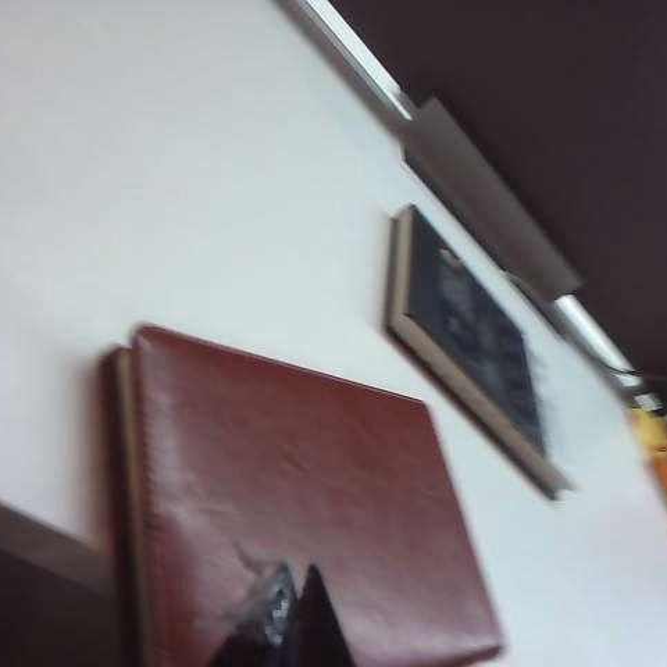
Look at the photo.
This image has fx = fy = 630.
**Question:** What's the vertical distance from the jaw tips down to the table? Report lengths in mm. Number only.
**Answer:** 123

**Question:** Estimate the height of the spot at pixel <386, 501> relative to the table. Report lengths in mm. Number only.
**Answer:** 23

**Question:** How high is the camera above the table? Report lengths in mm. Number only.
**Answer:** 191

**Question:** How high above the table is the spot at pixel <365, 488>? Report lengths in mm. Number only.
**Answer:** 23

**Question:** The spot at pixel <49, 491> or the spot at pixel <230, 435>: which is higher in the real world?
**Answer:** spot at pixel <230, 435>

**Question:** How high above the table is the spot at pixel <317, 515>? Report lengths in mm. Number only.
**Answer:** 23

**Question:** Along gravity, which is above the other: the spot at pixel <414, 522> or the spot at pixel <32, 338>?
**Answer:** spot at pixel <414, 522>

